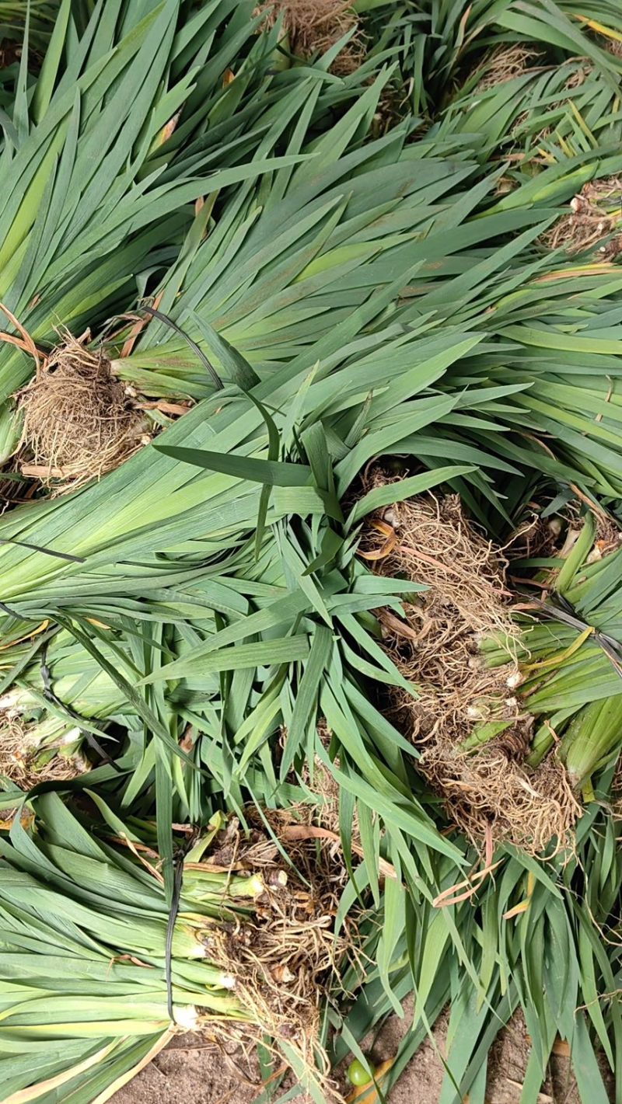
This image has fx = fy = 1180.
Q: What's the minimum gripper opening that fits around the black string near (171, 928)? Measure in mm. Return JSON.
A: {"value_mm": 6}
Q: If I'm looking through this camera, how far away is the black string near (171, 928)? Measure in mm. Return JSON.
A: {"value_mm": 1012}
